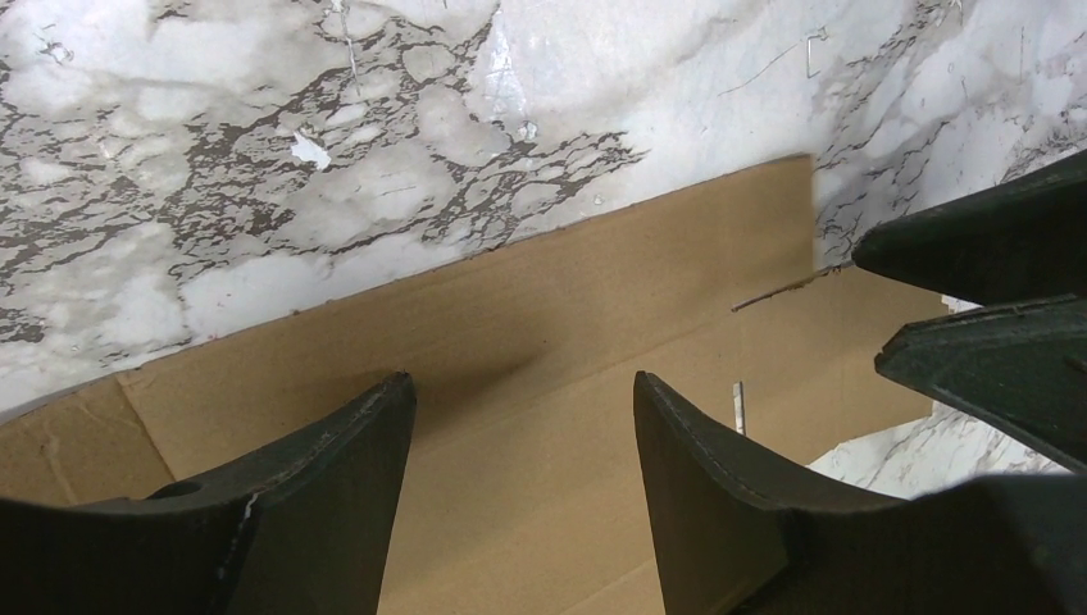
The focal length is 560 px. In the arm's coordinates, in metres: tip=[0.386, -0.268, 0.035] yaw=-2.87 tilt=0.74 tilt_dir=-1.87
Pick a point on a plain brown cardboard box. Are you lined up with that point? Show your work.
Plain brown cardboard box: pixel (522, 332)
Going straight down, the gripper lands at: (497, 363)
Gap right in the picture ≈ 0.008 m
Gap up in the picture ≈ 0.009 m
Picture right, in the arm's axes = (cos(yaw), sin(yaw)) = (cos(-2.87), sin(-2.87)) = (-0.963, -0.268)
Picture up, in the arm's axes = (-sin(yaw), cos(yaw)) = (0.268, -0.963)
Move = gap right · picture right + gap up · picture up = 0.008 · (-0.963, -0.268) + 0.009 · (0.268, -0.963) = (-0.005, -0.011) m
Target = tip + move = (0.386, -0.268) + (-0.005, -0.011) = (0.381, -0.279) m
Length of the move = √((-0.005)² + (-0.011)²) = 0.012 m
Lined up (within 0.02 m)? 0.012 < 0.02, so yes
